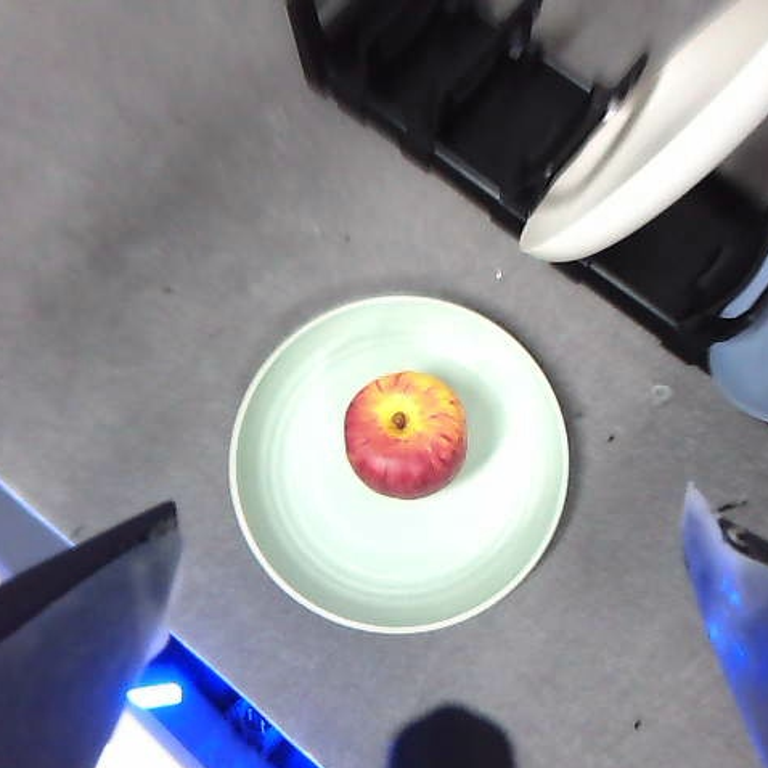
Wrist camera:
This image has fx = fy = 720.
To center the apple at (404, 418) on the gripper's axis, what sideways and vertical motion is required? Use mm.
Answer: left by 19 mm, then down by 85 mm
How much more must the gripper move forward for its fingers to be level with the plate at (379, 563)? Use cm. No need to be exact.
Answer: 25 cm
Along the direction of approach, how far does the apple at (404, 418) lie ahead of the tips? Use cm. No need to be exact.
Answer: 24 cm
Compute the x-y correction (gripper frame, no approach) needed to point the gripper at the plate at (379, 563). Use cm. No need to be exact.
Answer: left by 3 cm, then down by 18 cm
